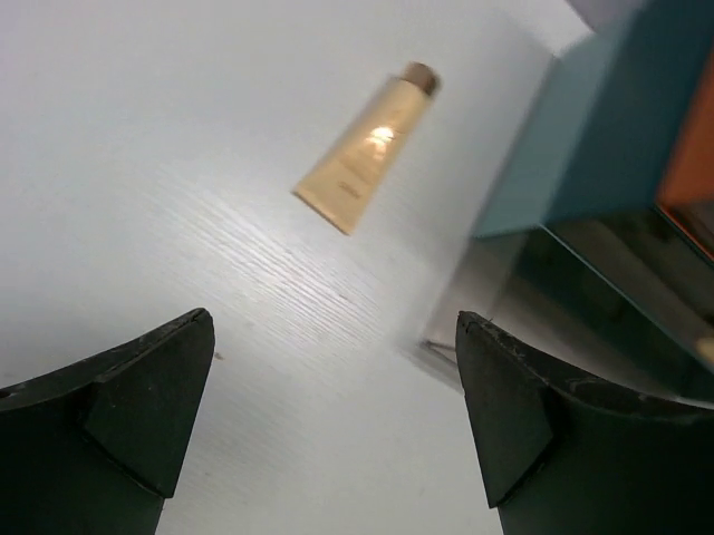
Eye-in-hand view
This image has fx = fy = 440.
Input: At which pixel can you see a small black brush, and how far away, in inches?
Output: can't see any small black brush
Input: depth from camera for the spot at pixel <656, 271>
(in inches)
Output: 11.3
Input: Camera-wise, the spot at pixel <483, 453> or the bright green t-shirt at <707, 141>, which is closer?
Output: not in the image
Input: Point to the beige tube, then give the depth in inches.
Output: <363, 151>, 13.3 inches
Input: Where along the depth axis is the spot at pixel <17, 97>, counting from the camera in inches?
Output: 10.5
